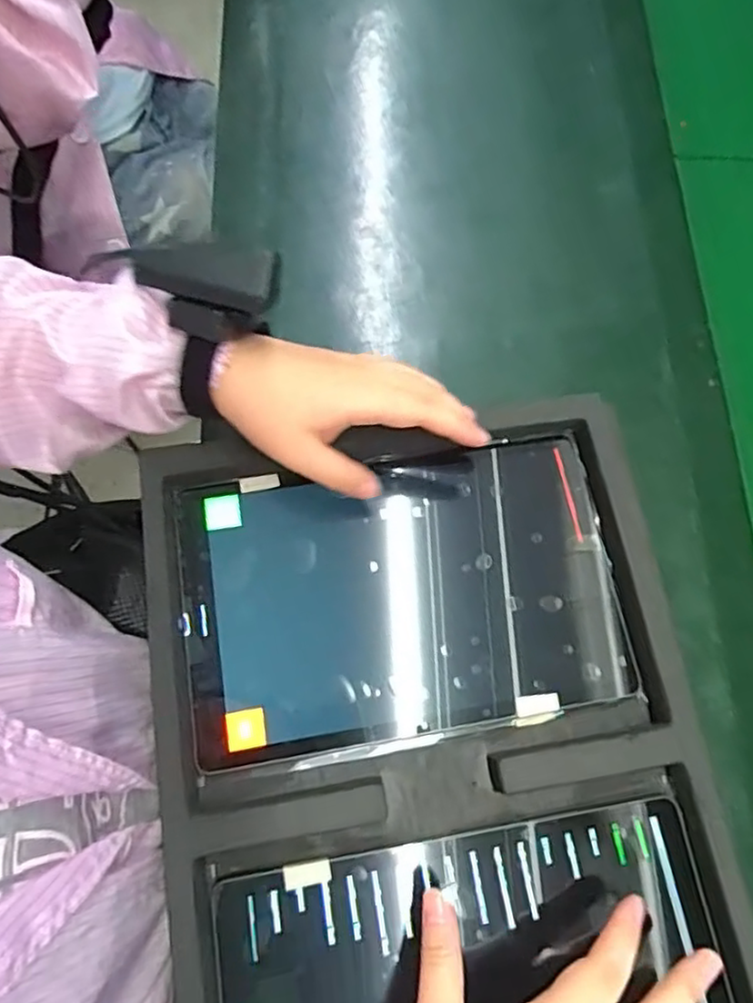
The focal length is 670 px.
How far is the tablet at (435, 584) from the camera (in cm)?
39.8
